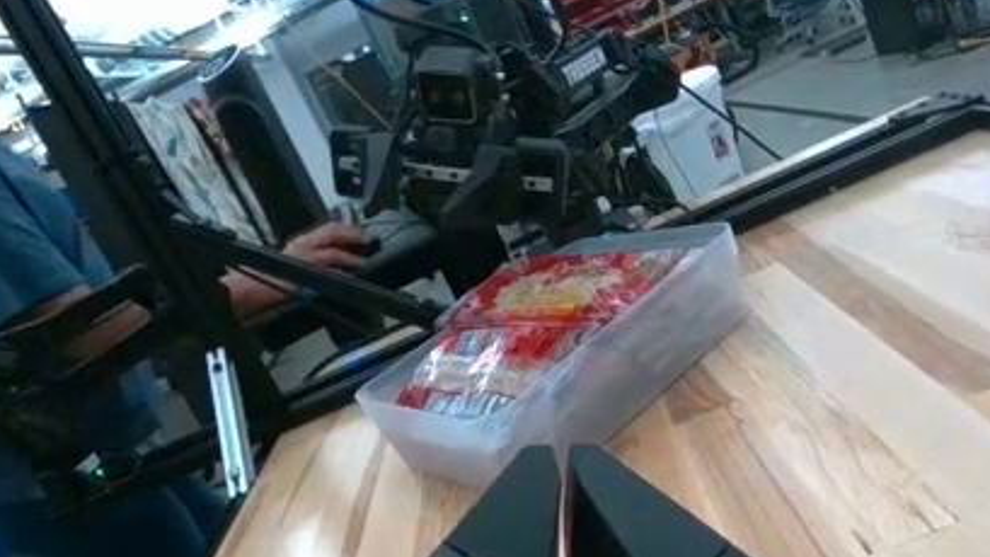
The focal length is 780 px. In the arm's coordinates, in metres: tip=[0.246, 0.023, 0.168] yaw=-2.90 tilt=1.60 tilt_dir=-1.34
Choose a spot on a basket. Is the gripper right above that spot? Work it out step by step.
Basket: at (623, 352)
Spot straight below the gripper: below the image
Offset right in the image ≈ 0.022 m
Offset up in the image ≈ 0.384 m
Image right, in the arm's axes = (cos(yaw), sin(yaw)) = (cos(-2.90), sin(-2.90)) = (-0.971, -0.239)
Image up, in the arm's axes = (-sin(yaw), cos(yaw)) = (0.239, -0.971)
Move = offset right · image right + offset up · image up = 0.022 · (-0.971, -0.239) + 0.384 · (0.239, -0.971) = (0.070, -0.378) m
New position = tip + move = (0.246, 0.023) + (0.070, -0.378) = (0.316, -0.355) m
Length of the move = √(0.070² + (-0.378)²) = 0.384 m
Lined up (within 0.02 m)? 0.384 ≥ 0.02, so no
